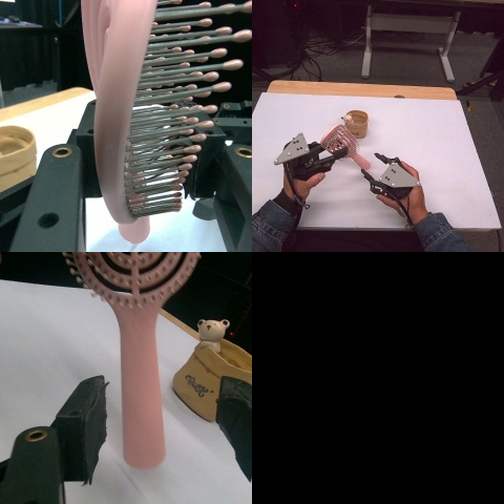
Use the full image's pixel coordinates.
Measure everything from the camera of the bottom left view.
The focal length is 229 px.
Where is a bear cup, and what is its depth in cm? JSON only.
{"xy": [213, 380], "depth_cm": 24.7}
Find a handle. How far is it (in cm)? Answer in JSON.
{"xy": [142, 382], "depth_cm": 13.8}
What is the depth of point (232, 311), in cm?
172.0
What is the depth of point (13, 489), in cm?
4.8
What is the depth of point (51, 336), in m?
0.309
